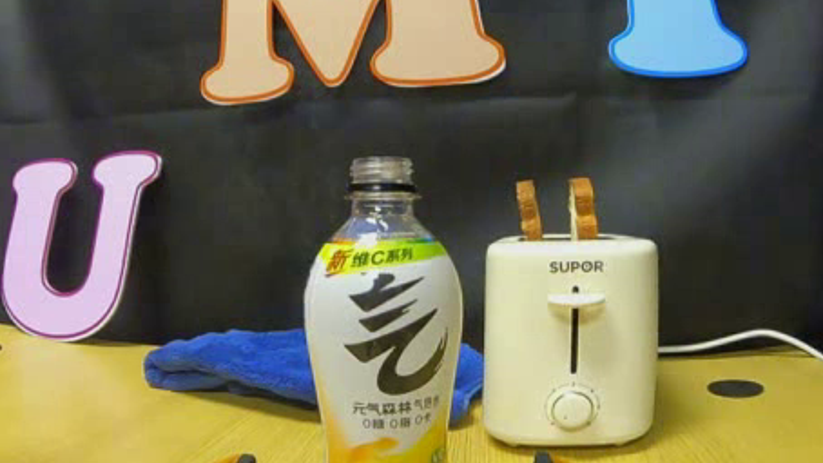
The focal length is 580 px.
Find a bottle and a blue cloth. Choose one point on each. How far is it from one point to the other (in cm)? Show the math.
Bottle: pixel (381, 285), depth ≈ 21.3 cm
Blue cloth: pixel (245, 362), depth ≈ 48.6 cm
Gap in the image plane ≈ 17.7 cm
Depth gap = 48.6 - 21.3 = 27.3 cm
Distance = sqrt(gap in the image plane^2 + depth gap^2) = sqrt(17.7^2 + 27.3^2) = 32.5 cm
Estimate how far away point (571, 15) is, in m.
0.634
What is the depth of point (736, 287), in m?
0.598
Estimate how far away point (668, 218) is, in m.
0.611
